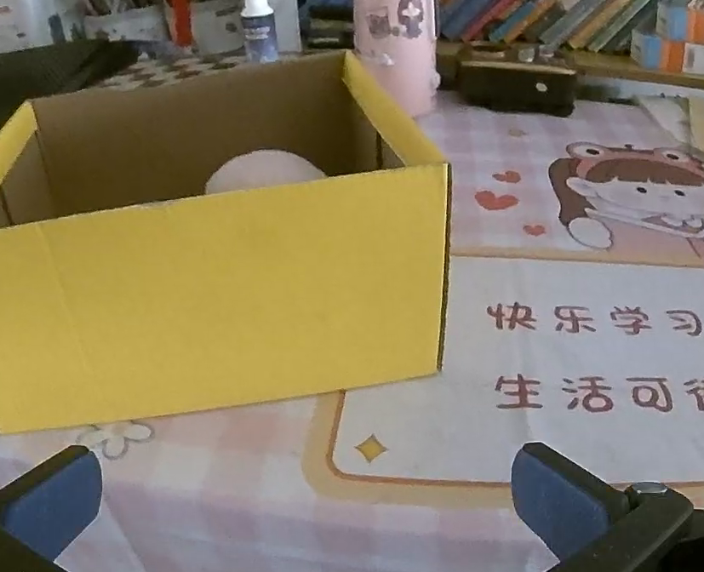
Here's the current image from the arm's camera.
[request] the depth at the yellow cardboard box seen at (214,297) (mm)? No need to be exact.
[reply] Approximately 272 mm
[request] what depth is pixel (203,404) at
Use mm. No need to be exact.
[reply] Approximately 307 mm
[request] Are the camera and pixel (397,289) separated by more than 600 mm?
[reply] No
[request] Depth comparison between pixel (124,357) and pixel (208,126): which is farther?
[reply] Pixel (208,126)
[request] Q: distance between pixel (124,357) and the yellow cardboard box seen at (214,297) (mm)? No need to be exact.
[reply] Approximately 54 mm
